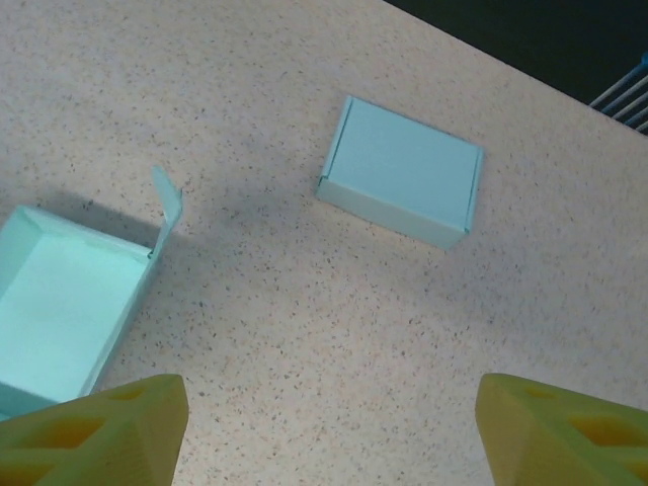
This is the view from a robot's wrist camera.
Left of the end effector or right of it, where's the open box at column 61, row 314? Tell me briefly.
Left for the open box at column 61, row 314.
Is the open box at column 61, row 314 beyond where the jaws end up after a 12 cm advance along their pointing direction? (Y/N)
Y
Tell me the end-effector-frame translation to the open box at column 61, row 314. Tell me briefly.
Shift 21.8 cm left, 11.8 cm down and 19.3 cm forward.
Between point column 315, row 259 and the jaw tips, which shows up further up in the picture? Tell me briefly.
Point column 315, row 259 is further up in the picture.
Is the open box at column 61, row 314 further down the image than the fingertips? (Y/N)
N.
